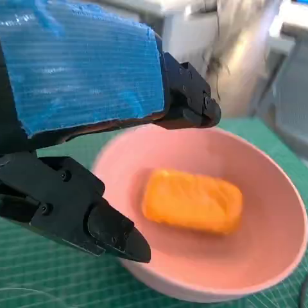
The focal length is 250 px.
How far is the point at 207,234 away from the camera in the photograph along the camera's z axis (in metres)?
0.277

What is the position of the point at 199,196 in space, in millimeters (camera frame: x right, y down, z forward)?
(47, 43, 258)

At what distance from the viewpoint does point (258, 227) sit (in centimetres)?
25.4

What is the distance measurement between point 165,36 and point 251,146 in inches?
45.75

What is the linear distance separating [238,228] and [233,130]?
0.861 ft

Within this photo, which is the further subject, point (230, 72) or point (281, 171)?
point (230, 72)

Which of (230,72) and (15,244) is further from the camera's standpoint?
(230,72)

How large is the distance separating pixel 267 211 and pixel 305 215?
0.044 meters

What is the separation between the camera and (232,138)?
0.950 ft

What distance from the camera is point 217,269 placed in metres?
0.233

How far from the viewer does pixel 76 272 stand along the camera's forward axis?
24.7 centimetres

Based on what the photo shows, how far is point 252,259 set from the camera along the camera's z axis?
0.752 feet

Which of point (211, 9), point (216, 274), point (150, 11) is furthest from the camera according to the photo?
point (211, 9)

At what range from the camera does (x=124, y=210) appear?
0.847 feet

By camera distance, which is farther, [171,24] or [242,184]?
[171,24]

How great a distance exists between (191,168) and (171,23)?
3.701ft

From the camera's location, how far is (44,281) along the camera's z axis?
0.237m

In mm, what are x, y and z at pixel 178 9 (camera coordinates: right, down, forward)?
(117, -700, 1215)

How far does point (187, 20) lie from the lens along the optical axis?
1.347 metres

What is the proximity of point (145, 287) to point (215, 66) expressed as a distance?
2221 mm

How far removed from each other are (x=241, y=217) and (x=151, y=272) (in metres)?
0.151

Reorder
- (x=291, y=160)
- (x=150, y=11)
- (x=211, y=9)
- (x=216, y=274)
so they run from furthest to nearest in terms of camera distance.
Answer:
(x=211, y=9) → (x=150, y=11) → (x=291, y=160) → (x=216, y=274)

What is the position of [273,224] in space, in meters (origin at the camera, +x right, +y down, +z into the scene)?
(0.117, 0.069, 0.240)
